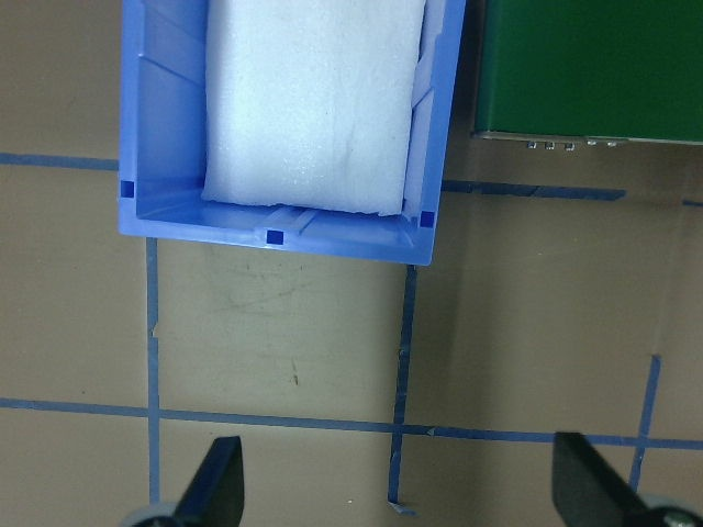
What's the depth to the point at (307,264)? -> About 46.5 cm.
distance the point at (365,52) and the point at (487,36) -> 9.3 cm
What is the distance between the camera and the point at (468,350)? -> 48.0 cm.
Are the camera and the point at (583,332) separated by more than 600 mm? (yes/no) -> No.
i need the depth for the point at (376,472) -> 50.4 cm or so.
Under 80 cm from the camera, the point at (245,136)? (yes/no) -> Yes.
